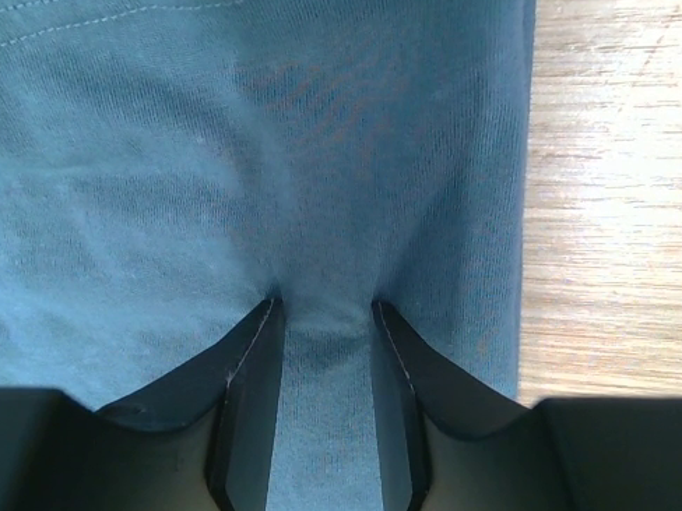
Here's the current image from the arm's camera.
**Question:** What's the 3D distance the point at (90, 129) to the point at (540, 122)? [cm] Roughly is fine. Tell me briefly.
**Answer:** About 10 cm, straight-line.

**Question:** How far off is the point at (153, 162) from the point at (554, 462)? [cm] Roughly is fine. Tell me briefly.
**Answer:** Just about 12 cm.

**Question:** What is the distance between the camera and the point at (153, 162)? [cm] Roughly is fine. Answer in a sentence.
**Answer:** The camera is 13 cm from the point at (153, 162).

